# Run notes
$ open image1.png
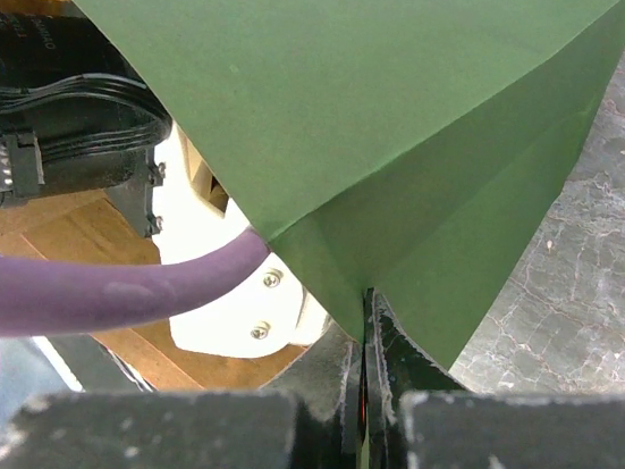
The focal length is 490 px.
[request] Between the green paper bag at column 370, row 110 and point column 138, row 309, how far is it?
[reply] ~3.5 in
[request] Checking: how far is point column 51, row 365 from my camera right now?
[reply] ~19.6 in
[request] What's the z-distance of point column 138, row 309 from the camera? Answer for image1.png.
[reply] ~2.9 in
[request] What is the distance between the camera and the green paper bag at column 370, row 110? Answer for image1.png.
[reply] ~5.5 in
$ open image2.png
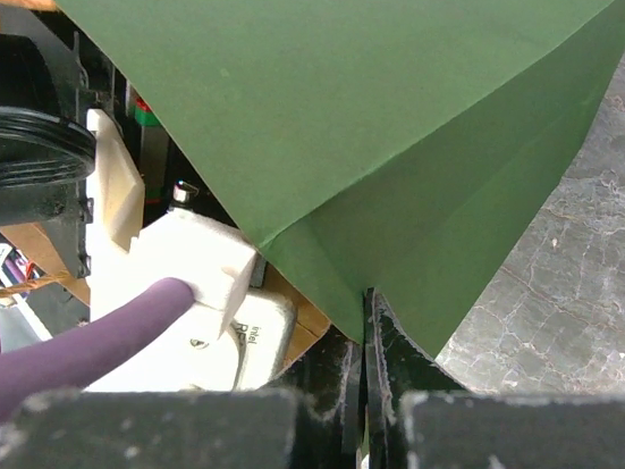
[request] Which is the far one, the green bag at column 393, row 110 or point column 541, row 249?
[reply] point column 541, row 249
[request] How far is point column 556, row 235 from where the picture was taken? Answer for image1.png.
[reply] ~12.0 in
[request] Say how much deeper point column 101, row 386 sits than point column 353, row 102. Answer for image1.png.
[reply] ~12.6 in
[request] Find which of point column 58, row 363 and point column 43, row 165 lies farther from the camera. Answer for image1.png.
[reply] point column 58, row 363
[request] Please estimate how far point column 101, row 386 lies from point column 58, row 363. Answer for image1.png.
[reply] ~2.4 in
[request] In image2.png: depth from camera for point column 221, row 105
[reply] ~4.4 in
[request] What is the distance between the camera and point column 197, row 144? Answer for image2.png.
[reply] ~4.2 in
